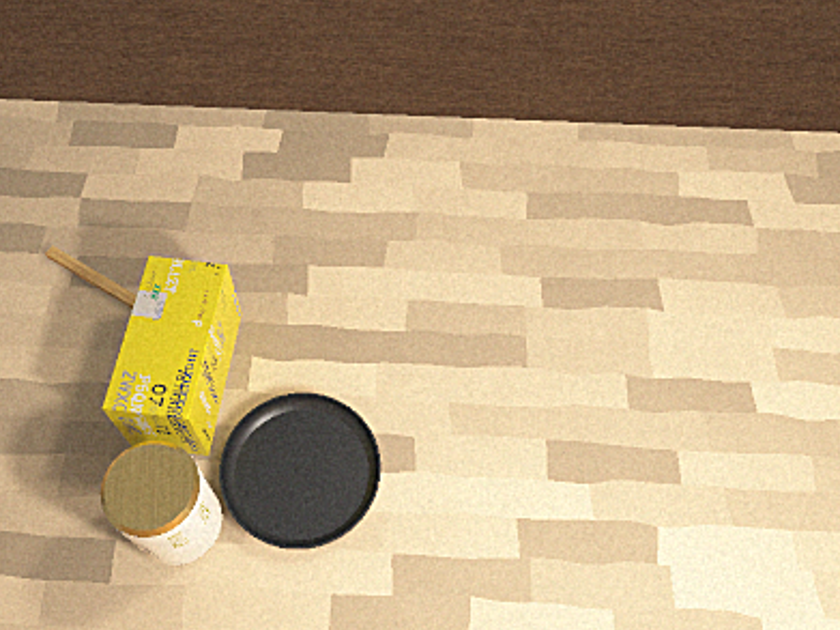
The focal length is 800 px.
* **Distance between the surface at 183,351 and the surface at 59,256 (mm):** 231
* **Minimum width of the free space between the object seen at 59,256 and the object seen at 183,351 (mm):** 9
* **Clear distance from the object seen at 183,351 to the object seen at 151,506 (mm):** 25
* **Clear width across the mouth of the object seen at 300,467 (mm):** 136
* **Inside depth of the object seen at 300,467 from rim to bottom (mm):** 14
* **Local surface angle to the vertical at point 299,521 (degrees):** 90
